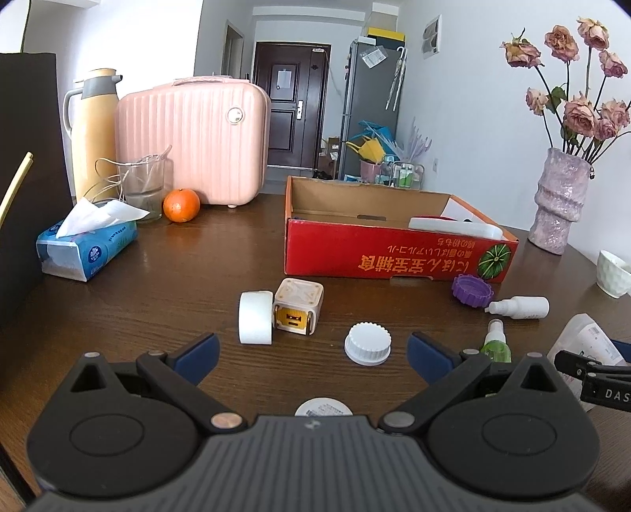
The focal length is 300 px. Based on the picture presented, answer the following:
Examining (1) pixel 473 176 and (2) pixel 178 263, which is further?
(1) pixel 473 176

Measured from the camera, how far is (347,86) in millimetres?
2655

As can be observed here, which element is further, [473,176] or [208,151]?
[473,176]

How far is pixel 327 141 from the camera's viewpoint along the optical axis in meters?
4.115

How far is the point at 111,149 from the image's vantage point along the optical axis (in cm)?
47.5

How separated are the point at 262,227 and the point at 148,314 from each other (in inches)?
9.98

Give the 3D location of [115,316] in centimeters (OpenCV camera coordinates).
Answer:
(-20.0, 5.4, 24.6)

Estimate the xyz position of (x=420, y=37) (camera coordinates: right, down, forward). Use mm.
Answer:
(937, -1986, 1913)

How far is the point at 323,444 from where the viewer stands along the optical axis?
0.052 metres

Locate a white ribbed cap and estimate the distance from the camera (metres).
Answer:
(367, 348), 0.231 metres

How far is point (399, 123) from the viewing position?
2645 millimetres

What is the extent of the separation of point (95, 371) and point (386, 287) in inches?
12.40

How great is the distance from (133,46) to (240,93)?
285.4 cm

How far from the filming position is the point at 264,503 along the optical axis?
0.036 metres

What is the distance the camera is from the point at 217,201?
51.9 cm

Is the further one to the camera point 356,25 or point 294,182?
point 356,25

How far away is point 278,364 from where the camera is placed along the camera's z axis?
22.7 cm

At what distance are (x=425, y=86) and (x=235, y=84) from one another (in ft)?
6.962
